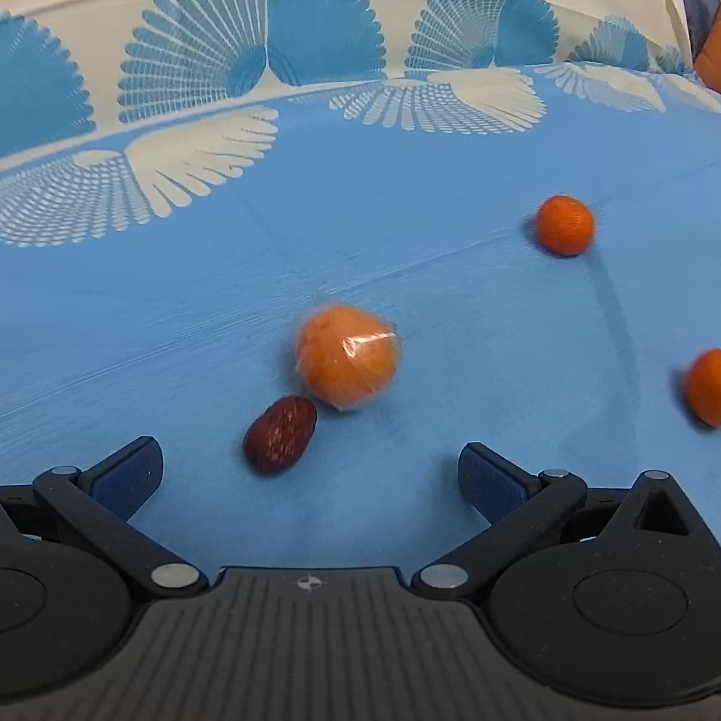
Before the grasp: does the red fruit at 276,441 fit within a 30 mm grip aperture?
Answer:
yes
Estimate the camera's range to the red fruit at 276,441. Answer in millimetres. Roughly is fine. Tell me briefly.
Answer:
Around 149 mm.
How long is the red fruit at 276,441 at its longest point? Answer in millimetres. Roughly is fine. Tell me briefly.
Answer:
Best guess, 30 mm.
